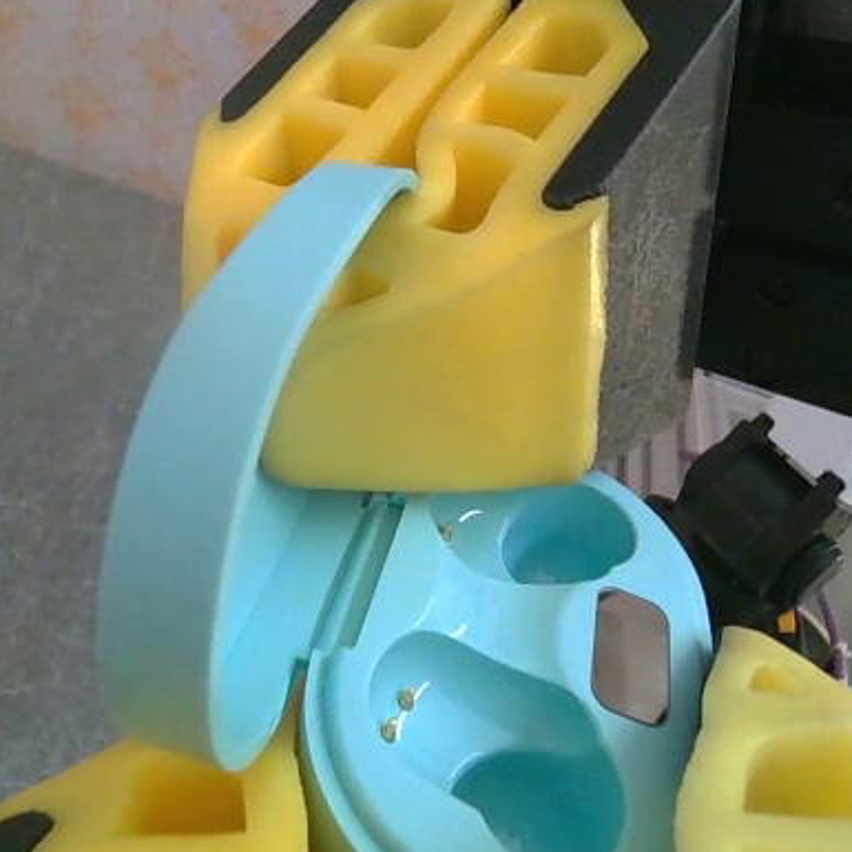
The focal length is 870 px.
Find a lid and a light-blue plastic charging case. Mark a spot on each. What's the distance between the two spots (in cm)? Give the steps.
Lid: pixel (220, 569), depth ≈ 6.0 cm
Light-blue plastic charging case: pixel (472, 773), depth ≈ 8.0 cm
Offset in the image plane ≈ 2.9 cm
Depth offset = 8.0 - 6.0 = 2.0 cm
Straight-line distance = √(offset in the image plane² + depth offset²) = √(2.9² + 2.0²) = 3.5 cm
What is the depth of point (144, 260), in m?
0.667
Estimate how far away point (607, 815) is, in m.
0.075
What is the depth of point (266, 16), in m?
0.691
